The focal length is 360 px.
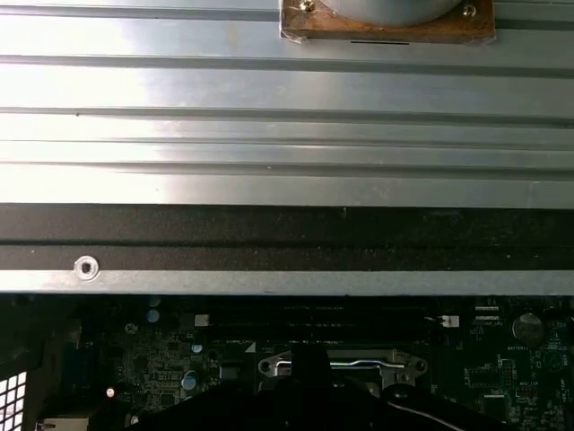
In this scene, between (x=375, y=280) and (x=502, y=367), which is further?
(x=502, y=367)

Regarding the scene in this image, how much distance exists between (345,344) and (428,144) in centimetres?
15.4

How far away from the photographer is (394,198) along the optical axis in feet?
0.83

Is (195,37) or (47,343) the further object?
(195,37)

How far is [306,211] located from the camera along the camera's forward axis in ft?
0.24

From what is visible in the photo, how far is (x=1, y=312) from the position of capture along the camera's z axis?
122 millimetres

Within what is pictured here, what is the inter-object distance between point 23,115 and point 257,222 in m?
0.27

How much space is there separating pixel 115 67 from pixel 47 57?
5.1 cm

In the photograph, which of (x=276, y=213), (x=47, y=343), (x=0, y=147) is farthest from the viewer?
(x=0, y=147)

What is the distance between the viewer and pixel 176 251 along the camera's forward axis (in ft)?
0.24

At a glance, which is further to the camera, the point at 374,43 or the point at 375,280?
the point at 374,43

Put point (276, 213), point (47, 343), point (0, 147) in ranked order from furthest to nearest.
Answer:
1. point (0, 147)
2. point (47, 343)
3. point (276, 213)

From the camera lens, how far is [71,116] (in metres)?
0.26

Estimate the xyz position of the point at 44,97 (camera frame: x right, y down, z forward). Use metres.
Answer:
(-0.178, -0.090, 0.257)

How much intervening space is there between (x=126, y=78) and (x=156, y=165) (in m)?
0.07

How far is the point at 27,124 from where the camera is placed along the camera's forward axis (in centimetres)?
25.6

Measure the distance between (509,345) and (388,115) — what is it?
17.3cm

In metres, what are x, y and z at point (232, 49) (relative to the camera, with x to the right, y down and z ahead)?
(-0.041, -0.126, 0.262)

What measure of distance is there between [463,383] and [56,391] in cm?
23.6

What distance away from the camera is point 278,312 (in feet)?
0.70

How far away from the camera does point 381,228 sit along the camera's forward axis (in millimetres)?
74

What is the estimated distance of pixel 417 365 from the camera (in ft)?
0.70

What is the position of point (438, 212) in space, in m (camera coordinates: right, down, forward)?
(0.032, -0.002, 0.074)
